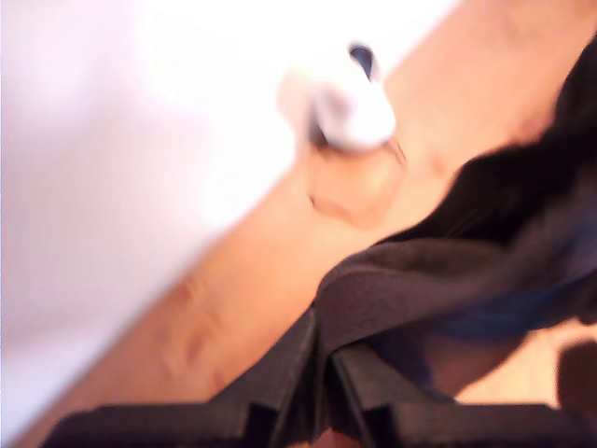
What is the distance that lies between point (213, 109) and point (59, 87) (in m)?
0.143

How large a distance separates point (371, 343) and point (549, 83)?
0.457m

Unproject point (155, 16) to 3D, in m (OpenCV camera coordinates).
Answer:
(-0.129, -0.182, 0.357)

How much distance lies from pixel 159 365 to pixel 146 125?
9.85 inches

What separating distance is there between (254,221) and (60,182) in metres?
0.208

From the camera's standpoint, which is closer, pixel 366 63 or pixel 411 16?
pixel 366 63

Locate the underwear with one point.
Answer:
[448,281]

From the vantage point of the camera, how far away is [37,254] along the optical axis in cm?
38.8

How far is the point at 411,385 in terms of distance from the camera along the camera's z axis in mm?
85

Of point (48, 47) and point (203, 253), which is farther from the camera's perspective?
point (203, 253)

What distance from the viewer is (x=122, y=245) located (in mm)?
444

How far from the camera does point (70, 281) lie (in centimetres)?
42.4

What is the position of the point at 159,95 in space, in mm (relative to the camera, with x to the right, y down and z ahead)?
(-138, -127, 393)

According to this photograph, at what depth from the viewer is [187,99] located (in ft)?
1.357

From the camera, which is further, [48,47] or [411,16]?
[411,16]

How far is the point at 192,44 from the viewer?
1.282 ft

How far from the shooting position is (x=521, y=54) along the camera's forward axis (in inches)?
19.21

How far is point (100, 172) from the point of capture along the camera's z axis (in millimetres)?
390
